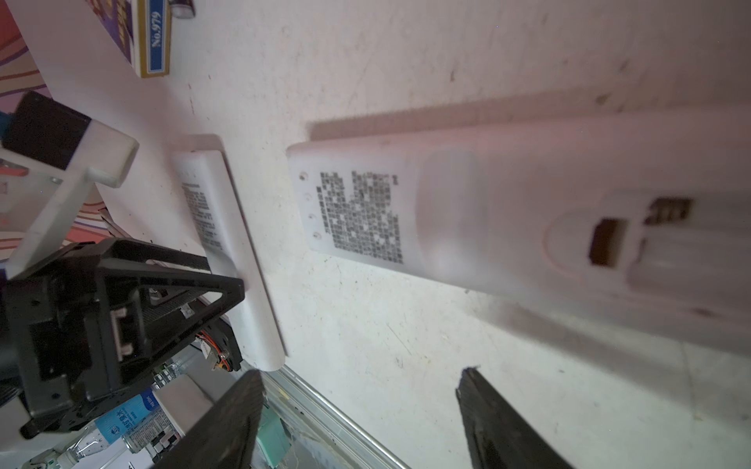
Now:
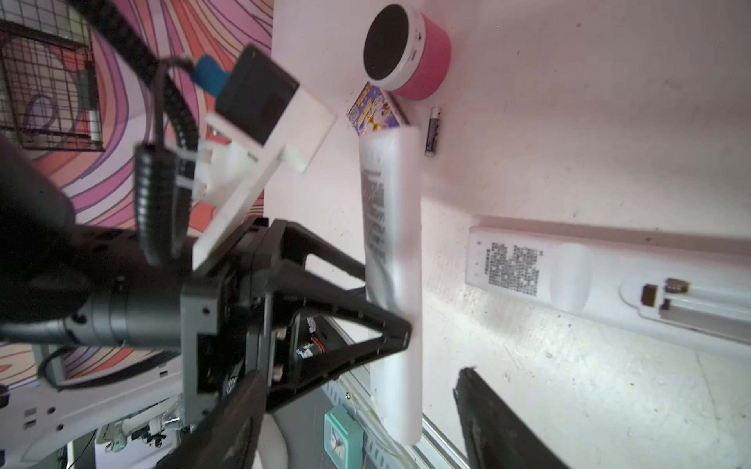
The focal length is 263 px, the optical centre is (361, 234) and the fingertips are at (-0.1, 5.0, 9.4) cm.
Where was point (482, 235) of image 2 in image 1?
[303, 161]
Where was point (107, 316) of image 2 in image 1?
out of view
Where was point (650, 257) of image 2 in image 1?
[604, 146]
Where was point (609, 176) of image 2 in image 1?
out of view
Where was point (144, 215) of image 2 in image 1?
out of view
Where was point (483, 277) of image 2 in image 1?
[325, 238]
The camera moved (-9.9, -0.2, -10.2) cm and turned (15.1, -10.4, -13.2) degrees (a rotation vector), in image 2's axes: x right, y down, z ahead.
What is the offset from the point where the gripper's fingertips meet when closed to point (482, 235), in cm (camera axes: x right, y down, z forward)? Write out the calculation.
Match in image 1: (303, 161)
Lens distortion: small
Corrected for the turn = (303, 161) rotated by (-15.1, 10.4, 13.2) degrees = (362, 227)
Parallax in x = 362 - 482 = -120 px
Pixels from centre = 362 - 361 = 1 px
Depth = (focal length * move right - pixels from centre * move ahead) / parallax = (263 * (-9.9) - 1 * (-10.2)) / (-120) = (-2603.7 - (-10.2)) / (-120) = -2593.5 / (-120) = 21.6 cm
Right of the camera = (x - centre x) * depth / focal length = (482 - 361) * 21.6 / 263 = 9.9 cm
Down from the camera = (y - centre y) * depth / focal length = (235 - 234) * 21.6 / 263 = 0.1 cm
From the fingertips = (right, down, depth) - fingertips = (9.9, 0.1, 21.6) - (-0.1, 5.0, 9.4) = (10.0, -4.9, 12.2) cm
Between the fingers? no
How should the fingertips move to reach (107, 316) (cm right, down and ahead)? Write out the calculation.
Match in image 1: out of view, so can't triangulate
Estimated depth ~ 11.5 cm
Right of the camera ~ -11.1 cm
Down from the camera ~ 3.4 cm
From the fingertips = (right, down, depth) - fingertips = (-11.1, 3.4, 11.5) - (-0.1, 5.0, 9.4) = (-11.0, -1.6, 2.1) cm
Between the fingers? no
